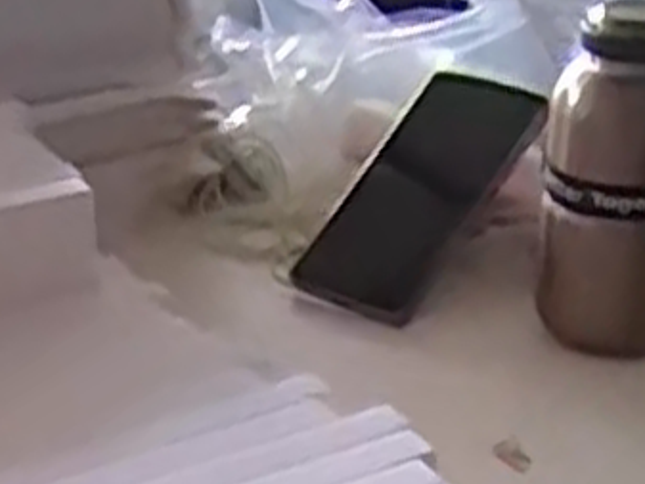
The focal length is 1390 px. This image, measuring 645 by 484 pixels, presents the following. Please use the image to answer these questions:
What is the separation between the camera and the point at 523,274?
738mm

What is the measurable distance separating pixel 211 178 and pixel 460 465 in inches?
10.82

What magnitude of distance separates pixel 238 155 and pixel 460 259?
0.526 feet

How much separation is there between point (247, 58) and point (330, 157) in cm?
10.3

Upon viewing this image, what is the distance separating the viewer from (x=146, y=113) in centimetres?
76.1

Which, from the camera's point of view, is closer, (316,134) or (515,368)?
(515,368)

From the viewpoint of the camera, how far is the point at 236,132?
31.93 inches

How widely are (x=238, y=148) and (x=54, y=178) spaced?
0.211 m

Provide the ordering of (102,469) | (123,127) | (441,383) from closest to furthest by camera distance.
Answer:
(102,469) → (441,383) → (123,127)

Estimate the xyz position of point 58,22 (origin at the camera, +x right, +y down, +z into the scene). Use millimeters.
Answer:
(-147, -123, 774)

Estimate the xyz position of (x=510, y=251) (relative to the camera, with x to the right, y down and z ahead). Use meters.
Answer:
(0.099, 0.005, 0.745)

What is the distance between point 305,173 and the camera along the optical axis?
82.1cm

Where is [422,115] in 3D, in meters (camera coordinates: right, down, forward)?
(0.056, -0.071, 0.798)

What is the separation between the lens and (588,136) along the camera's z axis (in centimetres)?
65.4

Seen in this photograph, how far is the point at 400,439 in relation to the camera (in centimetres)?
52.8

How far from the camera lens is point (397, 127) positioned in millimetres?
786

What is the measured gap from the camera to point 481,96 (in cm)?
83.3

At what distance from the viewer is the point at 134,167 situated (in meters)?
0.787

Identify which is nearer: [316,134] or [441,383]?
[441,383]

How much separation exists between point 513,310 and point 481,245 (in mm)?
43

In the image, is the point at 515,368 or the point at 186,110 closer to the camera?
the point at 515,368

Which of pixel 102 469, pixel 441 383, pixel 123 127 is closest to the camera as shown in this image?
pixel 102 469

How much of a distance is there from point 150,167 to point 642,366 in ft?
0.962
